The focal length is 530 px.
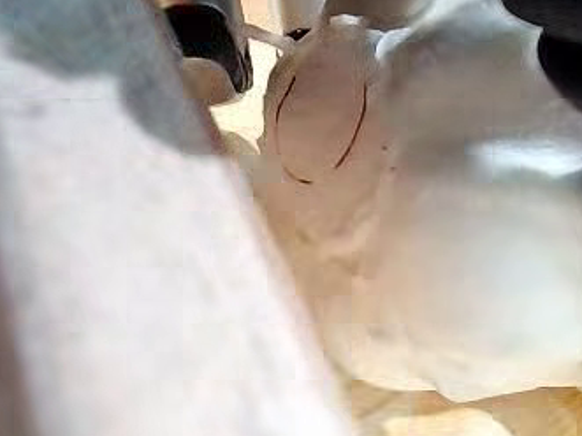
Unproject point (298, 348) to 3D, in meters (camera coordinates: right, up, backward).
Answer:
(0.001, -0.011, -0.045)

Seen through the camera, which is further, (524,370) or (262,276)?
(524,370)

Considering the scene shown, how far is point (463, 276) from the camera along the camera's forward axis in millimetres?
74

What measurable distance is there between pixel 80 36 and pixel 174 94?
0.010 metres

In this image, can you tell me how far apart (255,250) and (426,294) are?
39 millimetres

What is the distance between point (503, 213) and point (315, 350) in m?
0.038

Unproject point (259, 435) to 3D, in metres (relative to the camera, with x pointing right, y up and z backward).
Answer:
(-0.002, -0.016, -0.041)

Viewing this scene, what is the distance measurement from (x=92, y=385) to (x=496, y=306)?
5.3 centimetres

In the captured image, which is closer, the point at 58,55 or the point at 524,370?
the point at 58,55

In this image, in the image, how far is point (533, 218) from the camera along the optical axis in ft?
0.228

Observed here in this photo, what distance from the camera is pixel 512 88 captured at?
0.071 m

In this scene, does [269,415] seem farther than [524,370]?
No

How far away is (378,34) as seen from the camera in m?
0.088

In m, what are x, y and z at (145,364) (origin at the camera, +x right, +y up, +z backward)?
(-0.011, -0.011, -0.042)

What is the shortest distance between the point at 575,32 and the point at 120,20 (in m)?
0.046

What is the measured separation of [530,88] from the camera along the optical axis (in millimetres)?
70

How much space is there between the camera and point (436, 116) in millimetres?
77

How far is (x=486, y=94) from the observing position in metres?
0.073

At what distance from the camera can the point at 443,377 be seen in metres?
0.082

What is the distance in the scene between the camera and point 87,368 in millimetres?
41

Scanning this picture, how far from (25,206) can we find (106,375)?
15 mm
